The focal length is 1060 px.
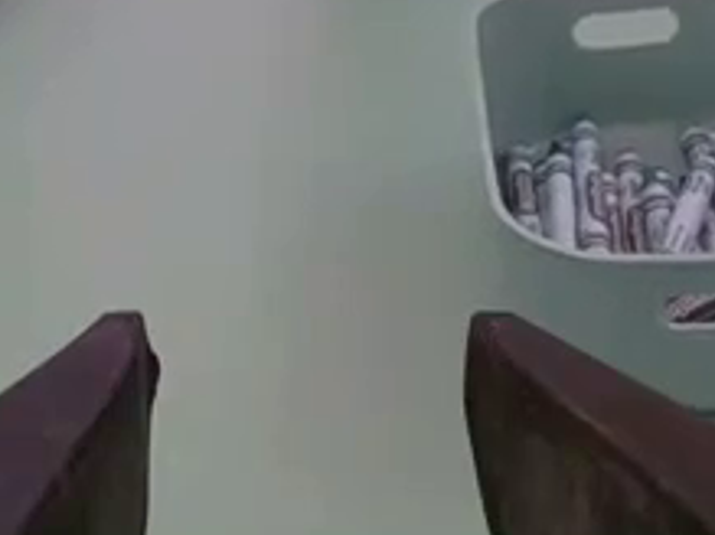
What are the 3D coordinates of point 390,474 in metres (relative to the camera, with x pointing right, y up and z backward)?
(0.007, -0.052, -0.276)

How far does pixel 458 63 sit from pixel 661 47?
0.327ft

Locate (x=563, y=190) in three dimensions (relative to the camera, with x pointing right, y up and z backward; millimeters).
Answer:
(64, 25, -349)

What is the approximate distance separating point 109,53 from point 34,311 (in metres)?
0.205

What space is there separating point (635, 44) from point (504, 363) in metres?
0.315

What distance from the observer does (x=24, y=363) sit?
0.323 m

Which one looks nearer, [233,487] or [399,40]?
[233,487]

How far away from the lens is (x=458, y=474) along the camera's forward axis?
0.274m

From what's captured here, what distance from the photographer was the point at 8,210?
398 mm

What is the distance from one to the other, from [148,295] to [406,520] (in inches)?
4.98

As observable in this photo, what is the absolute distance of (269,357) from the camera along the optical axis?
1.036 ft

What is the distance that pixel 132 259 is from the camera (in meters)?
0.364

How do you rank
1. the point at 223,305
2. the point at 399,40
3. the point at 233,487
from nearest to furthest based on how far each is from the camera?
the point at 233,487
the point at 223,305
the point at 399,40

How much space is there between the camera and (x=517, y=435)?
0.311 feet

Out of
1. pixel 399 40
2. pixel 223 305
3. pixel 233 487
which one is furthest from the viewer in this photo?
pixel 399 40

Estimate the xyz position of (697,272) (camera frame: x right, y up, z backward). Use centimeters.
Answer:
(7.8, 0.0, -26.2)

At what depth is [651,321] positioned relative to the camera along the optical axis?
0.272 meters

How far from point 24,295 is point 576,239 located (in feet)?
0.592

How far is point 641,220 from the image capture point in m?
0.336

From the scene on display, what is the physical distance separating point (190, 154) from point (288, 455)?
17.4 centimetres

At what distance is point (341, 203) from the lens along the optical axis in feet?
1.251
